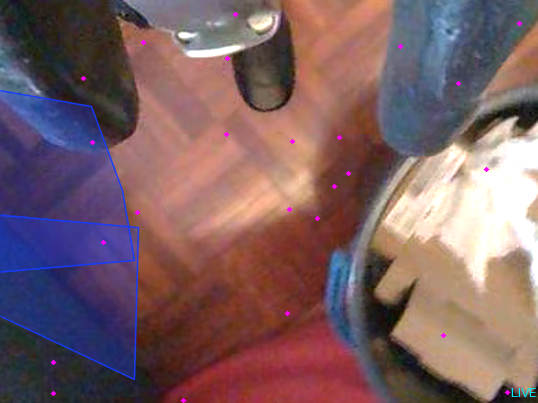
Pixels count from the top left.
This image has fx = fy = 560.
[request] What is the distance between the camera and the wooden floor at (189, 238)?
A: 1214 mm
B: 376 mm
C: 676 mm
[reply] C
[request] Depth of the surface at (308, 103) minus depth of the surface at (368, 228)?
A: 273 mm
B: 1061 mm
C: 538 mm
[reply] A
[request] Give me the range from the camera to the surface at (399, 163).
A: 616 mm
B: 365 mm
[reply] B
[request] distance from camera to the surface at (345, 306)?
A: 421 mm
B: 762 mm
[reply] A
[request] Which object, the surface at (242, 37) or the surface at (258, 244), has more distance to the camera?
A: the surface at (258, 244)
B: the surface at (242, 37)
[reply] A
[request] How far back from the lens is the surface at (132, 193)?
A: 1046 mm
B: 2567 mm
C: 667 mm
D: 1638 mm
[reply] C
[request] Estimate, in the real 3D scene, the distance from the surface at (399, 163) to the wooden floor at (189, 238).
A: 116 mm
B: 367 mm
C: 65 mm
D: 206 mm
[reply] B
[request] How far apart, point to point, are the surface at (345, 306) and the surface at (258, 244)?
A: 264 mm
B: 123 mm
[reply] A
